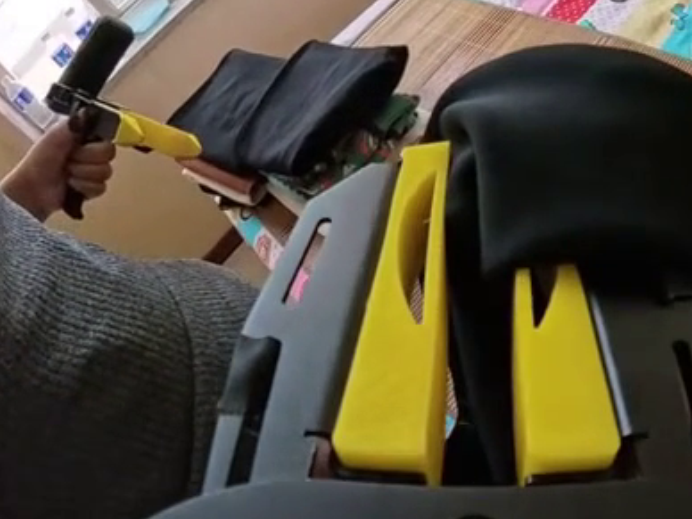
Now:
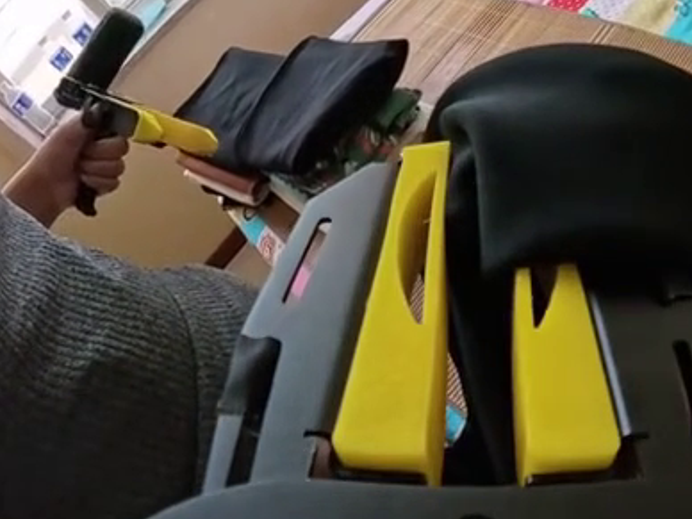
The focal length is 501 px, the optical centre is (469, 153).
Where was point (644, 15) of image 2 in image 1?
[641, 28]
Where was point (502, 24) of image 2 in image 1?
[501, 33]
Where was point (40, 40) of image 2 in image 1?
[42, 35]
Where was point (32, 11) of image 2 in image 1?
[34, 7]
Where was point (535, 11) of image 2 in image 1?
[534, 21]
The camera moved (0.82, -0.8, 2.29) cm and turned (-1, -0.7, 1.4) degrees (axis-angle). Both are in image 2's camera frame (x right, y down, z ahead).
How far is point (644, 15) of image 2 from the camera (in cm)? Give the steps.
Match in image 1: (641, 28)
Lens distortion: too large to triangulate
Depth by eye: about 159.6 cm
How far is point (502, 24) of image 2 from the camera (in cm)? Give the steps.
Match in image 1: (501, 33)
Lens distortion: small
With the camera's turn undone = (501, 33) rotated by (1, 0.7, -1.4) degrees = (504, 23)
Parallax in x = 504 - 502 = 2 px, too small to triangulate
Depth by eye: about 181.0 cm
